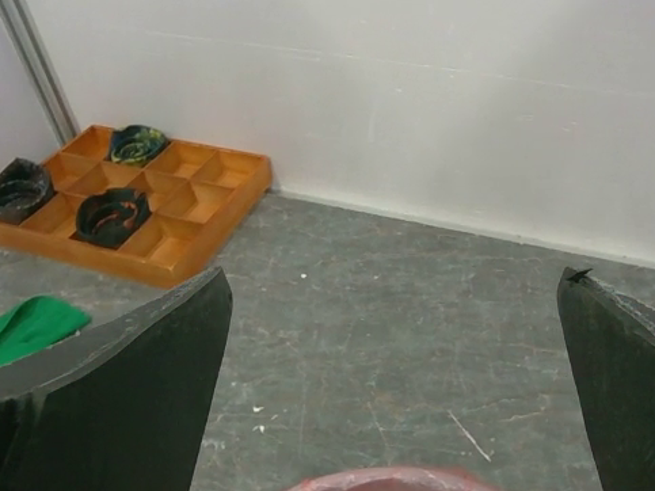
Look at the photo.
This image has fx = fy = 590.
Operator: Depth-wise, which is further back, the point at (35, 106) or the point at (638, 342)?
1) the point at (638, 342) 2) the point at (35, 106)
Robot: 2
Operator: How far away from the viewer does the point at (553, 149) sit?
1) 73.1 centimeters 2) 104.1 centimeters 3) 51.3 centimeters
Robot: 1
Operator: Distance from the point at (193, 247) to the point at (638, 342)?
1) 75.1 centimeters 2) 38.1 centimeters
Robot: 1
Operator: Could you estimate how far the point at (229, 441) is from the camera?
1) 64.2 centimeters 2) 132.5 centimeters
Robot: 1
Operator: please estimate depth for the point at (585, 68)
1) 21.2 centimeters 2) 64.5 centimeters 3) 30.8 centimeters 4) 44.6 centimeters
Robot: 2
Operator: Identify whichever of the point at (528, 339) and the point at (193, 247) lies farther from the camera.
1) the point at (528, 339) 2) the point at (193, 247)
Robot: 2
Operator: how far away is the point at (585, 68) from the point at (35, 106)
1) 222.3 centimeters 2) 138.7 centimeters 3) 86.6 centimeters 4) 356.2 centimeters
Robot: 3
